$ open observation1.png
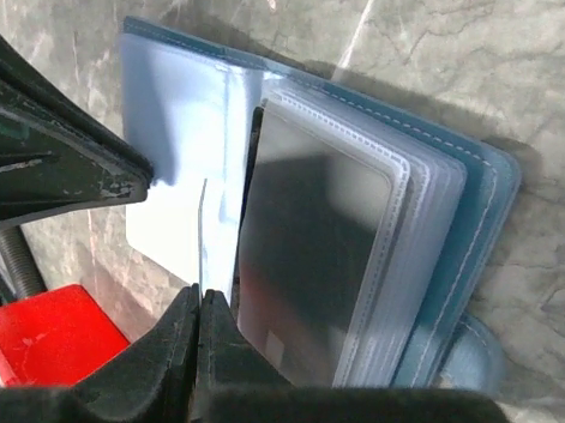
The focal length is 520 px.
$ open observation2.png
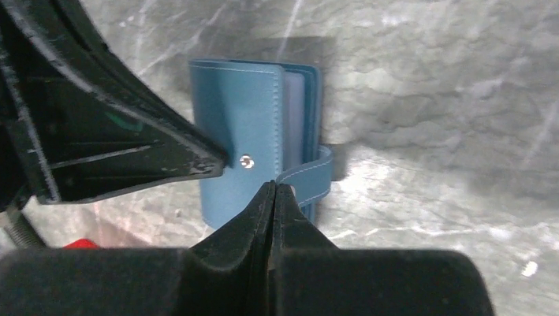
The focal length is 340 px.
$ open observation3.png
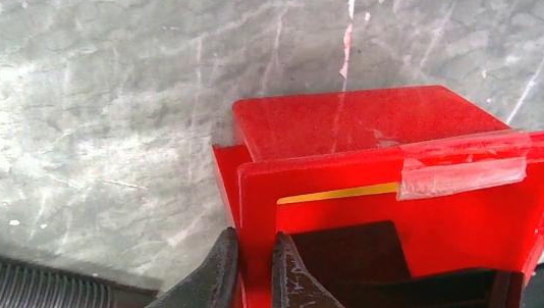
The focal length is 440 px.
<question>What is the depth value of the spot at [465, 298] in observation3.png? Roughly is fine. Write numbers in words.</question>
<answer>Seven inches.</answer>
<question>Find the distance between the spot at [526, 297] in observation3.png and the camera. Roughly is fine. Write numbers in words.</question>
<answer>Fourteen inches.</answer>
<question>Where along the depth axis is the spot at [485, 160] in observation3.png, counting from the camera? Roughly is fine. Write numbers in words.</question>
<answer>Five inches.</answer>
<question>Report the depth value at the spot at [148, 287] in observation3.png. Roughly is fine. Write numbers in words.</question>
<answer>Nine inches.</answer>
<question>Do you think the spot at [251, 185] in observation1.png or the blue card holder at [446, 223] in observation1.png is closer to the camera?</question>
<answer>The blue card holder at [446, 223] in observation1.png.</answer>
